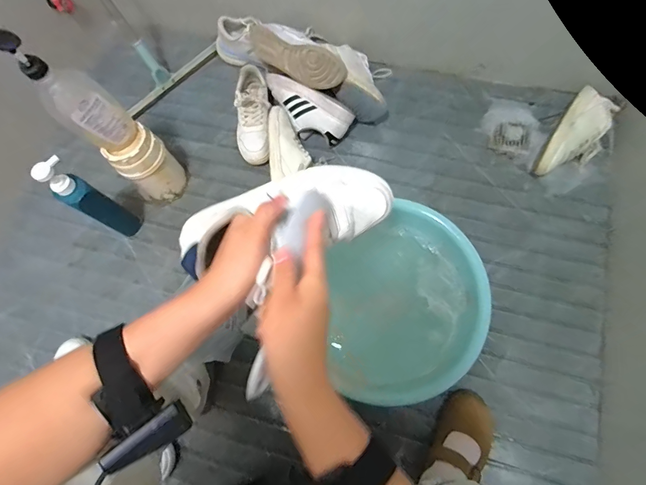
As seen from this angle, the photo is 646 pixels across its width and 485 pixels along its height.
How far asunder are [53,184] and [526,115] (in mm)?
1057

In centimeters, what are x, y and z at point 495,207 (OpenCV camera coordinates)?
(40.2, -8.1, 82.8)

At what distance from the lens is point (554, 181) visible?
826 mm

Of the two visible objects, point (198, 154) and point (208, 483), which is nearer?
point (208, 483)

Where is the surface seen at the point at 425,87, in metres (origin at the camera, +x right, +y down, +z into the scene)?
(0.269, -0.408, 0.932)

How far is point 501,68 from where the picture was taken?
0.87 m

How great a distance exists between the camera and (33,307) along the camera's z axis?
85.1 centimetres

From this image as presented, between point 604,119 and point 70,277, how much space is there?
1.29 metres

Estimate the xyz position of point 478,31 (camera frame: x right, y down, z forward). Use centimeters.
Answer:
(37.0, -50.2, 84.3)

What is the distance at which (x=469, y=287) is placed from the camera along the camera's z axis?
0.69 metres

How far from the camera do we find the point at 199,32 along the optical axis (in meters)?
1.04

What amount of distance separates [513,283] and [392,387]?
366mm

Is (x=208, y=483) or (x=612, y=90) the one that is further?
(x=612, y=90)

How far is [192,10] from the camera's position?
1.00 metres

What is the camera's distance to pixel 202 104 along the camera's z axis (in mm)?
968

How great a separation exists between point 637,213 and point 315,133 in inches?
27.81

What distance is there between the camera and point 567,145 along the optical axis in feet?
2.54

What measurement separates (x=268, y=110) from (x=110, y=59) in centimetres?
49.8

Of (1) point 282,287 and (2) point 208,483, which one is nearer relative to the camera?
(1) point 282,287

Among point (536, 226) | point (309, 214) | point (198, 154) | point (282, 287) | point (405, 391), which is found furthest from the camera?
point (198, 154)

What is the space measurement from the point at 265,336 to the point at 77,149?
3.091 ft

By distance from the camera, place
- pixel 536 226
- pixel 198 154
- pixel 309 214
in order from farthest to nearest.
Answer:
1. pixel 198 154
2. pixel 536 226
3. pixel 309 214

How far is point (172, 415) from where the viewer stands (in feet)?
1.04
